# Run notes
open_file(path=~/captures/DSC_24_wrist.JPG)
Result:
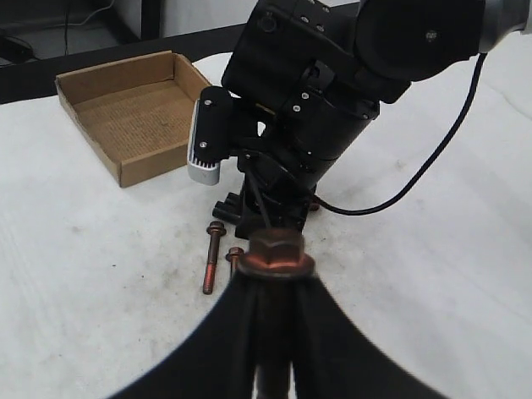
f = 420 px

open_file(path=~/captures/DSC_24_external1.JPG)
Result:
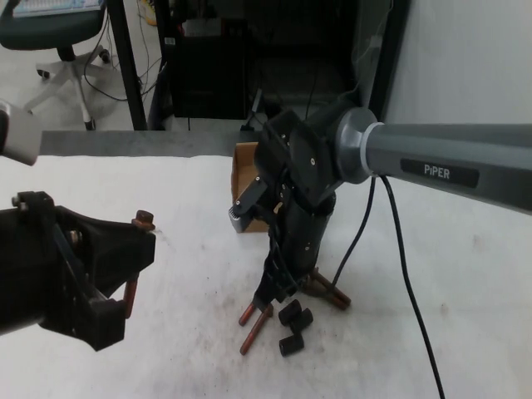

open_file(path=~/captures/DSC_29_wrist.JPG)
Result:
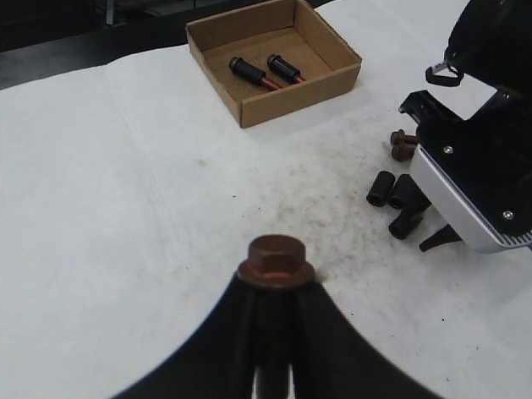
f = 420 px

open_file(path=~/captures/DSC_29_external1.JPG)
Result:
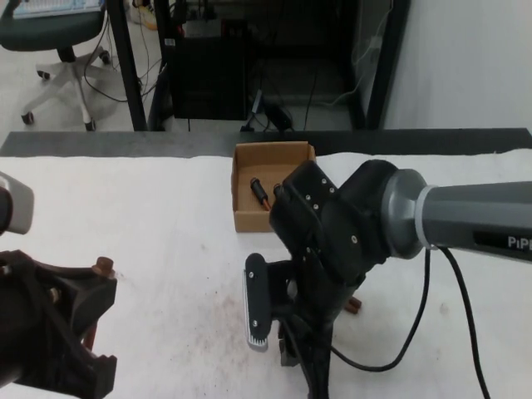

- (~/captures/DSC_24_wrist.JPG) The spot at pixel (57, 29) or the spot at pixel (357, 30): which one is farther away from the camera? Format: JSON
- {"value": "spot at pixel (57, 29)"}
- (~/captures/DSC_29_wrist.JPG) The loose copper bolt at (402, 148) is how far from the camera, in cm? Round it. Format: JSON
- {"value_cm": 44}
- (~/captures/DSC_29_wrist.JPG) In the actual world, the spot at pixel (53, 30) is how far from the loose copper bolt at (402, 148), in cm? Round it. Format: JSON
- {"value_cm": 164}
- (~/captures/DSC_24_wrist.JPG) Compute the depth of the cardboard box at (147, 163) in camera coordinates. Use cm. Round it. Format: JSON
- {"value_cm": 44}
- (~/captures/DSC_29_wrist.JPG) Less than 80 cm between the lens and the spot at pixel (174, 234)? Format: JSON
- {"value": true}
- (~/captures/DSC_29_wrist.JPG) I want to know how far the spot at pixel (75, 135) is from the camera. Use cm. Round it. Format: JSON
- {"value_cm": 44}
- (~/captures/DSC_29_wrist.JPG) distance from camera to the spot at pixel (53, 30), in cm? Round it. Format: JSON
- {"value_cm": 161}
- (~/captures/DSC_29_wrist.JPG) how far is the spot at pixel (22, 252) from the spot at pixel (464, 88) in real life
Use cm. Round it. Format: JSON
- {"value_cm": 51}
